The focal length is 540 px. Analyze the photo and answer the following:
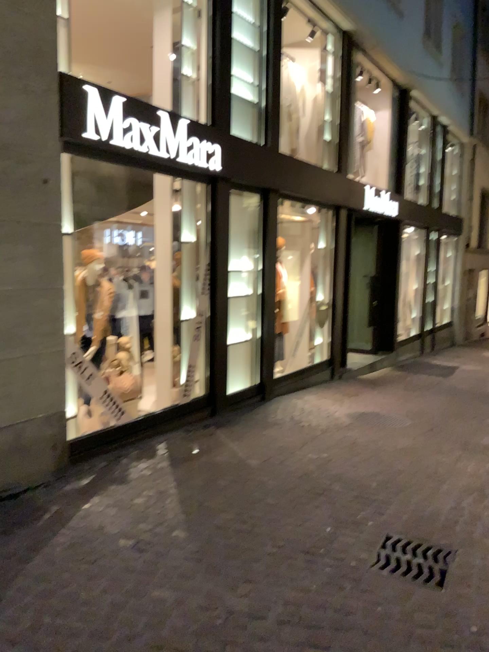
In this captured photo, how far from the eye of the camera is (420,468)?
4.29 meters

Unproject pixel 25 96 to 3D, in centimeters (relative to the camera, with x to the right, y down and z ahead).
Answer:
(-140, -143, 348)

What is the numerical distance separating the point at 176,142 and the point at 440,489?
3555mm

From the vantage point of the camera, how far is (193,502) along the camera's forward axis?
3.48m

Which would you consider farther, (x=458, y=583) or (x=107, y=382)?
(x=107, y=382)

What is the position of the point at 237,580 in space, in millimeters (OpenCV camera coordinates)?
(-32, 1247, 2578)

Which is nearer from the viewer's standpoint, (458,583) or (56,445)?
(458,583)

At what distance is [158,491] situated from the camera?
361 cm

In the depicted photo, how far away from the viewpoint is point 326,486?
12.6 feet

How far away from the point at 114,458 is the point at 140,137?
2570mm

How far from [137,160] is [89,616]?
334cm

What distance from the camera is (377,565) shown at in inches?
110

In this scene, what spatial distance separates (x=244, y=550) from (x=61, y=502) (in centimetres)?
124

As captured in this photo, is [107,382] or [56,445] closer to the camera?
[56,445]

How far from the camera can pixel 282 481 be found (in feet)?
12.8

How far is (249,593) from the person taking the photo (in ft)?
8.12

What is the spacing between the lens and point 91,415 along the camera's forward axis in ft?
14.5

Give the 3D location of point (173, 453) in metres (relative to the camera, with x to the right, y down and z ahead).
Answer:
(-0.57, 1.09, 4.40)

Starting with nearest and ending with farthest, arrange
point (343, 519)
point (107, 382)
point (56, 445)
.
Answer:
point (343, 519) → point (56, 445) → point (107, 382)

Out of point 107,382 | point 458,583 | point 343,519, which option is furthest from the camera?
point 107,382

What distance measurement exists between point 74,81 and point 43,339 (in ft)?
5.95

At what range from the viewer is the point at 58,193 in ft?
12.4

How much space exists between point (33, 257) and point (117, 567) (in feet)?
6.69
